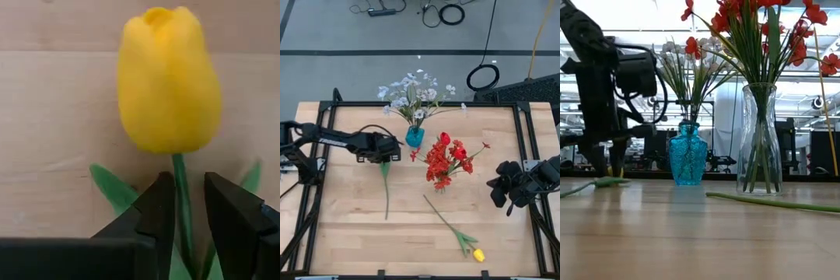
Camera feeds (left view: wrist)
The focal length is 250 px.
my fingertips and the leaf seen at (113,187), less than 6.9 cm apart? True or false?
True
